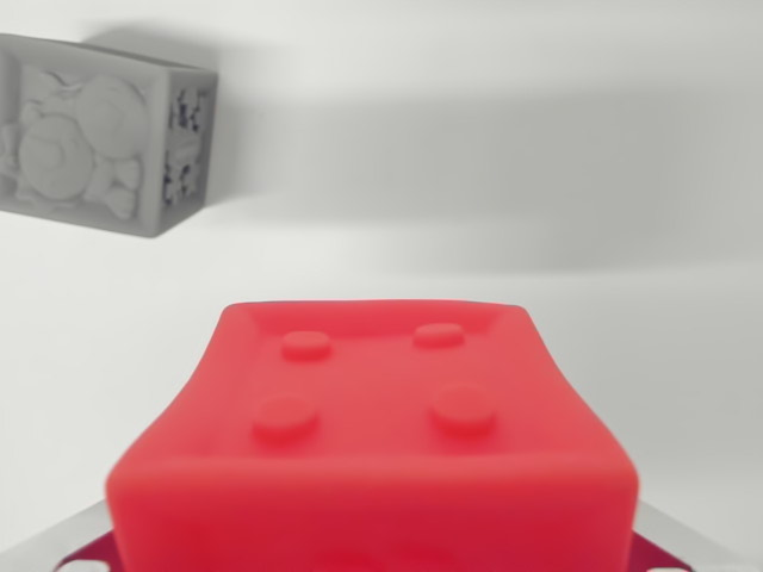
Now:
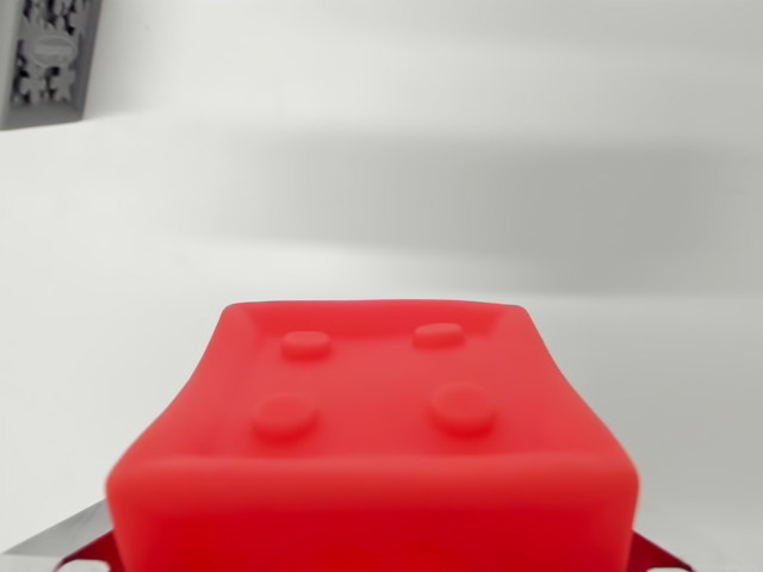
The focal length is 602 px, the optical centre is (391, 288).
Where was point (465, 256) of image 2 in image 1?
[576, 299]
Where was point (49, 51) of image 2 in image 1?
[183, 153]
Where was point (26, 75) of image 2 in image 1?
[169, 181]
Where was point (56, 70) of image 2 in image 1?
[187, 168]
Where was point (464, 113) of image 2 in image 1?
[568, 164]
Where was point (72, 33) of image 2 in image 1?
[197, 131]
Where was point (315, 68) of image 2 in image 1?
[421, 136]
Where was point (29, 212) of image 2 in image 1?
[156, 296]
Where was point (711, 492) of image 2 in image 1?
out of view
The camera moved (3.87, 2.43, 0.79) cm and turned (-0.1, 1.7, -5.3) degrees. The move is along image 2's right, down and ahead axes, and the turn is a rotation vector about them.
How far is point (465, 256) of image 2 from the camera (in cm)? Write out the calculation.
Same point in image 1: (576, 299)
Lens distortion: small
With the camera's turn undone = (576, 299) rotated by (0.1, -1.7, 5.3) degrees = (555, 314)
Shift in x = 555 - 465 = 90 px
Pixels from centre = 555 - 391 = 164 px
Depth = (focal length × move right - pixels from centre × move ahead) / shift = (602 × 3.87 - 164 × 0.79) / 90 = (2329.74 - 129.56) / 90 = 2200.18 / 90 = 24.4 cm
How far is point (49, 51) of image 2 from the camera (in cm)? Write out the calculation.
Same point in image 1: (183, 153)
Lens distortion: small
With the camera's turn undone = (183, 153) rotated by (0.1, -1.7, 5.3) degrees = (176, 131)
Shift in x = 176 - 49 = 127 px
Pixels from centre = 176 - 391 = -215 px
Depth = (focal length × move right - pixels from centre × move ahead) / shift = (602 × 3.87 - (-215) × 0.79) / 127 = (2329.74 - (-169.85)) / 127 = 2499.59 / 127 = 19.7 cm
